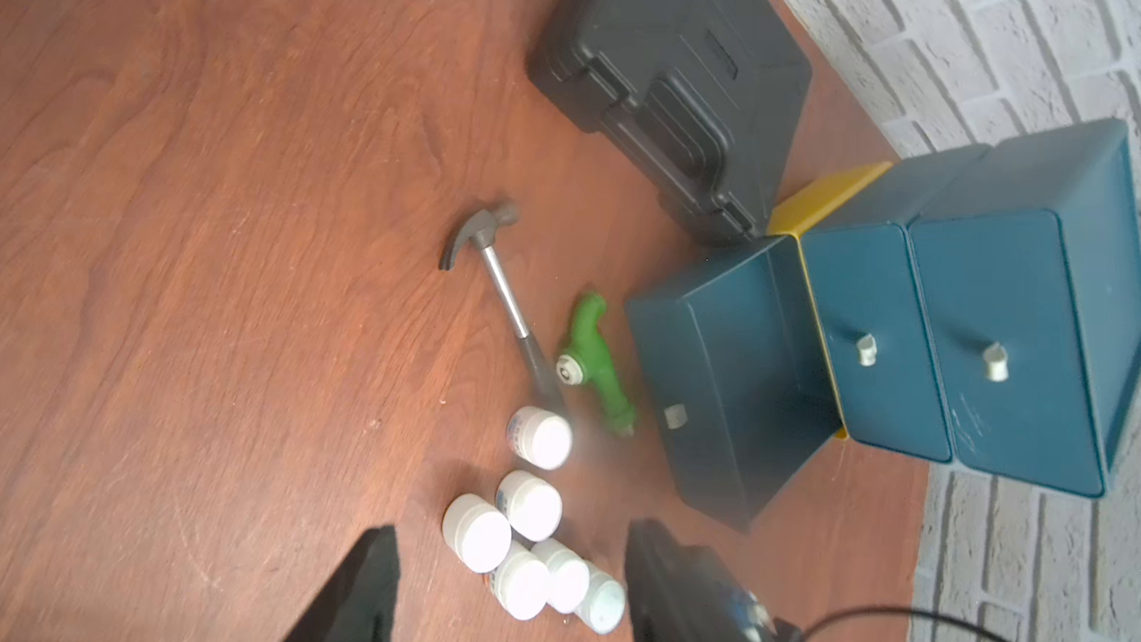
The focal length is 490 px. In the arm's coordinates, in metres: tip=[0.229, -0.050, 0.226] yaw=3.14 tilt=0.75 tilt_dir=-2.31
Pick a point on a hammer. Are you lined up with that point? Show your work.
Hammer: pixel (501, 297)
Spot straight below the gripper: (316, 375)
Offset right in the image ~ 0.120 m
Offset up in the image ~ 0.040 m
Image right, in the arm's axes = (cos(yaw), sin(yaw)) = (cos(3.14), sin(3.14)) = (-1.000, 0.002)
Image up, in the arm's axes = (-sin(yaw), cos(yaw)) = (-0.002, -1.000)
Move = offset right * image right + offset up * image up = 0.120 * (-1.000, 0.002) + 0.040 * (-0.002, -1.000) = (-0.120, -0.040) m
New position = tip + move = (0.229, -0.050) + (-0.120, -0.040) = (0.109, -0.090) m
Distance to move = sqrt((-0.120)**2 + (-0.040)**2) = 0.126 m
Lined up (within 0.02 m)? 0.126 >= 0.02, so no
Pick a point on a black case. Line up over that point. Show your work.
Black case: pixel (675, 62)
Spot straight below the gripper: (316, 375)
Offset right in the image ~ 0.229 m
Offset up in the image ~ 0.198 m
Image right, in the arm's axes = (cos(yaw), sin(yaw)) = (cos(3.14), sin(3.14)) = (-1.000, 0.002)
Image up, in the arm's axes = (-sin(yaw), cos(yaw)) = (-0.002, -1.000)
Move = offset right * image right + offset up * image up = 0.229 * (-1.000, 0.002) + 0.198 * (-0.002, -1.000) = (-0.229, -0.198) m
New position = tip + move = (0.229, -0.050) + (-0.229, -0.198) = (0.000, -0.248) m
Distance to move = sqrt((-0.229)**2 + (-0.198)**2) = 0.303 m
Lined up to begin with (within 0.02 m)? 0.303 >= 0.02, so no
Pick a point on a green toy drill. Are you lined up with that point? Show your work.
Green toy drill: pixel (592, 368)
Spot straight below the gripper: (316, 375)
Offset right in the image ~ 0.190 m
Offset up in the image ~ -0.010 m
Image right, in the arm's axes = (cos(yaw), sin(yaw)) = (cos(3.14), sin(3.14)) = (-1.000, 0.002)
Image up, in the arm's axes = (-sin(yaw), cos(yaw)) = (-0.002, -1.000)
Move = offset right * image right + offset up * image up = 0.190 * (-1.000, 0.002) + (-0.010) * (-0.002, -1.000) = (-0.190, 0.010) m
New position = tip + move = (0.229, -0.050) + (-0.190, 0.010) = (0.039, -0.040) m
Distance to move = sqrt((-0.190)**2 + 0.010**2) = 0.190 m
Lined up (within 0.02 m)? 0.190 >= 0.02, so no
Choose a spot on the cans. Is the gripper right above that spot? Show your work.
Cans: pixel (521, 587)
Spot straight below the gripper: (316, 375)
Offset right in the image ~ 0.119 m
Offset up in the image ~ -0.132 m
Image right, in the arm's axes = (cos(yaw), sin(yaw)) = (cos(3.14), sin(3.14)) = (-1.000, 0.002)
Image up, in the arm's axes = (-sin(yaw), cos(yaw)) = (-0.002, -1.000)
Move = offset right * image right + offset up * image up = 0.119 * (-1.000, 0.002) + (-0.132) * (-0.002, -1.000) = (-0.119, 0.132) m
New position = tip + move = (0.229, -0.050) + (-0.119, 0.132) = (0.110, 0.082) m
Distance to move = sqrt((-0.119)**2 + 0.132**2) = 0.178 m
Lined up (within 0.02 m)? 0.178 >= 0.02, so no
